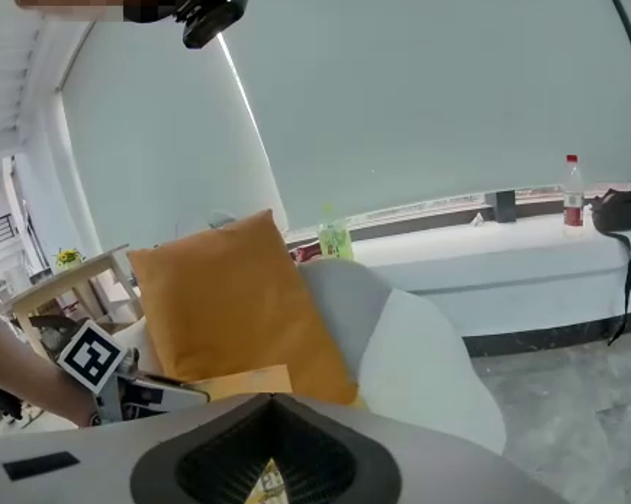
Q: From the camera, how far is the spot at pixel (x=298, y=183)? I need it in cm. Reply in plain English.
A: Measured from the camera, the spot at pixel (x=298, y=183) is 84.0 centimetres away.
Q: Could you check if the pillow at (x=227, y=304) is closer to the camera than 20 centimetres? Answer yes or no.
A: no
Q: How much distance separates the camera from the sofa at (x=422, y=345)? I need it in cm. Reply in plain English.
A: The camera sees the sofa at (x=422, y=345) at a depth of 41.4 centimetres.
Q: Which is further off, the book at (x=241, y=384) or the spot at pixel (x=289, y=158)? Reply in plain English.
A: Ranking the book at (x=241, y=384) and the spot at pixel (x=289, y=158) by depth, the farther comes out as the spot at pixel (x=289, y=158).
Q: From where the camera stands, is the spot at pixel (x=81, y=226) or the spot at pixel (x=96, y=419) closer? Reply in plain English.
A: Comparing the spot at pixel (x=81, y=226) and the spot at pixel (x=96, y=419), the smaller distance from the camera belongs to the spot at pixel (x=96, y=419).
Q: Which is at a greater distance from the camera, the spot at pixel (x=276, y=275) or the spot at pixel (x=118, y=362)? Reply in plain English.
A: Of the pair the spot at pixel (x=276, y=275) and the spot at pixel (x=118, y=362), the one farther out is the spot at pixel (x=276, y=275).
